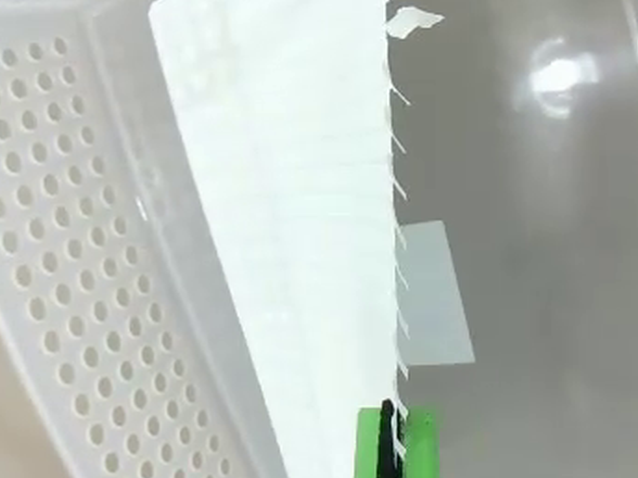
1. The basket floor located at [438, 295] from the white lattice basket located at [12, 160], distance?
A: 0.096m
B: 0.062m
C: 0.149m
C
2. Let me know the depth of pixel [288, 245].
A: 0.206m
B: 0.048m
C: 0.100m
D: 0.023m
A
3. Depth estimate for the white lattice basket located at [12, 160], please.
A: 0.124m
B: 0.211m
B
